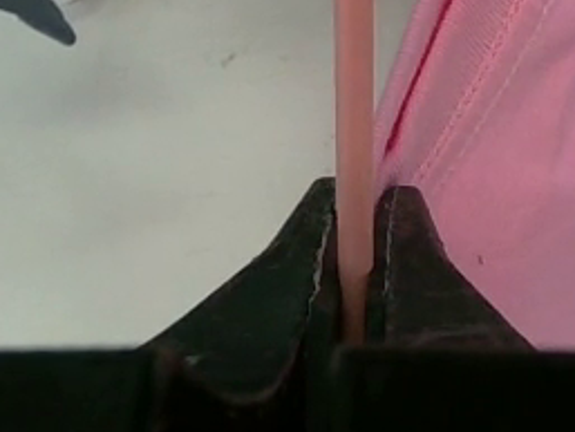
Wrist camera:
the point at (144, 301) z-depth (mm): 444
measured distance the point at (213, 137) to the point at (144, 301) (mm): 88
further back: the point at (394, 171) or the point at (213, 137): point at (213, 137)
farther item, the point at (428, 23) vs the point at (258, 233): point at (258, 233)
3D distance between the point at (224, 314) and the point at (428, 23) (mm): 71
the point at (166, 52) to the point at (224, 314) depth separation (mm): 330
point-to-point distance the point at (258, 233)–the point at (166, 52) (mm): 97
